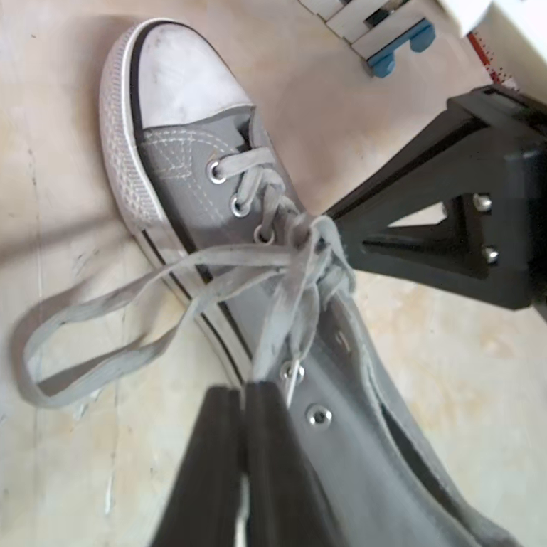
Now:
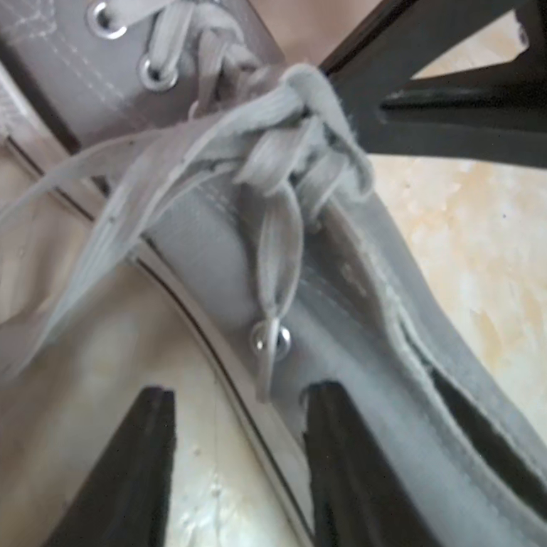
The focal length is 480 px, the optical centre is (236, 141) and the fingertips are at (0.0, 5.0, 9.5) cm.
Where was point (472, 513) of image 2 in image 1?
[398, 493]
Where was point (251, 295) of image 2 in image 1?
[285, 344]
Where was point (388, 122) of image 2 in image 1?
[366, 252]
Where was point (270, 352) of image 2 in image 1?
[292, 380]
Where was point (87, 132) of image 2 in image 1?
[200, 238]
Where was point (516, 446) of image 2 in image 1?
[425, 459]
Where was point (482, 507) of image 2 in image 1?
[404, 491]
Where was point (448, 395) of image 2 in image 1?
[389, 421]
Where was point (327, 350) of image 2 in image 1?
[324, 383]
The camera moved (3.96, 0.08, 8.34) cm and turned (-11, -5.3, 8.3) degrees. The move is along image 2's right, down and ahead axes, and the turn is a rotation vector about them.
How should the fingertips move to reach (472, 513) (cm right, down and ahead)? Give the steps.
In image 1: (398, 493)
Lens distortion: small
With the camera's turn undone = (398, 493) rotated by (11, 5.3, -8.3) degrees = (469, 351)
Disparity in y = 351 - 513 = -162 px
Pixels from centre = 351 - 141 = 210 px
Depth = (focal length * move down - pixels from centre * move ahead) / disparity = (480 * 0.08 - 210 * 8.34) / (-162) = (38.4 - 1751.4) / (-162) = -1713 / (-162) = 10.6 cm
Right of the camera ≈ 5.2 cm
Down from the camera ≈ 7.7 cm
Offset = (right, down, depth) - fingertips = (5.2, 7.7, 10.6) - (0.0, 5.0, 9.5) = (5.2, 2.7, 1.1) cm
Between the fingers? no
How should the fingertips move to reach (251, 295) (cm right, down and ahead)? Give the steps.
In image 1: (285, 344)
Lens distortion: small
With the camera's turn undone = (285, 344) rotated by (11, 5.3, -8.3) degrees = (348, 233)
Disparity in x = 348 - 251 = 97 px
Pixels from centre = 348 - 236 = 112 px
Depth = (focal length * move right - pixels from centre * move ahead) / disparity = (480 * 3.96 - 112 * 8.34) / 97 = (1900.8 - 934.08) / 97 = 966.72 / 97 = 10.0 cm
Right of the camera ≈ 0.3 cm
Down from the camera ≈ 3.0 cm
Offset = (right, down, depth) - fingertips = (0.3, 3.0, 10.0) - (0.0, 5.0, 9.5) = (0.3, -2.0, 0.5) cm
Between the fingers? maybe
